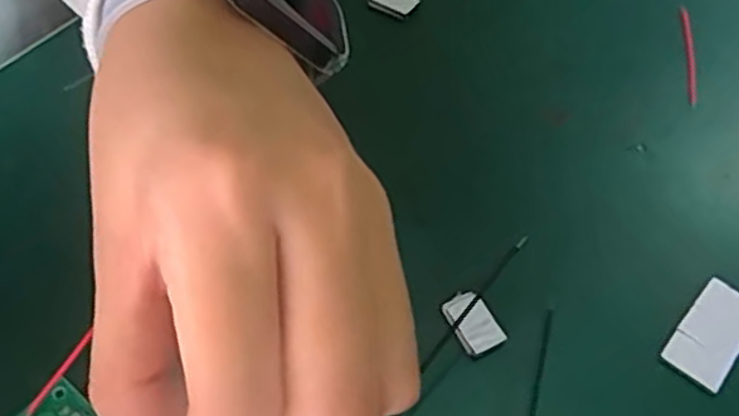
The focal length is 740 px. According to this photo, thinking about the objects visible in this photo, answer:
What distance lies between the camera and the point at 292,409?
13.7 centimetres

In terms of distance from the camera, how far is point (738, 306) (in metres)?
0.21

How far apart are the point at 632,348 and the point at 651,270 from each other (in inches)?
1.00

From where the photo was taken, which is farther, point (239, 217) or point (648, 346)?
point (648, 346)

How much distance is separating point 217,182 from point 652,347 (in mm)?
132

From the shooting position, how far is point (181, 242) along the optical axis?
0.436ft

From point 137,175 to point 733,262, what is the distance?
16.4 centimetres

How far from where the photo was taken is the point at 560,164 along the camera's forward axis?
0.784ft

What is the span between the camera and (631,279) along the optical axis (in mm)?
215

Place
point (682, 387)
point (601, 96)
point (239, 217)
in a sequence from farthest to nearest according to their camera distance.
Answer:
point (601, 96), point (682, 387), point (239, 217)

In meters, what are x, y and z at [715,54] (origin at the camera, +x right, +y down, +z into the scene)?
(0.120, -0.053, 0.261)

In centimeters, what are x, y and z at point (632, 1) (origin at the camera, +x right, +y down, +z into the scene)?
(9.7, -7.6, 27.6)

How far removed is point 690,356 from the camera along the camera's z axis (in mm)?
198

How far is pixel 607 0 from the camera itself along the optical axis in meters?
0.28

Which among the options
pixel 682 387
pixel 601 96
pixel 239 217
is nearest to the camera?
pixel 239 217

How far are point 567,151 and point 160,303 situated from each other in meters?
0.14

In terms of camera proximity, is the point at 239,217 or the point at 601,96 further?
the point at 601,96

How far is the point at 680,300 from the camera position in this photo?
211mm

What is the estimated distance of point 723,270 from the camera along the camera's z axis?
0.698 feet

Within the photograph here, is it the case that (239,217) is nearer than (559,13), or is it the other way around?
(239,217)

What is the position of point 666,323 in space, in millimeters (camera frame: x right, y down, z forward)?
(80, 31, 206)

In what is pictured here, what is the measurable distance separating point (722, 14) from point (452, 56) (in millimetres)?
99
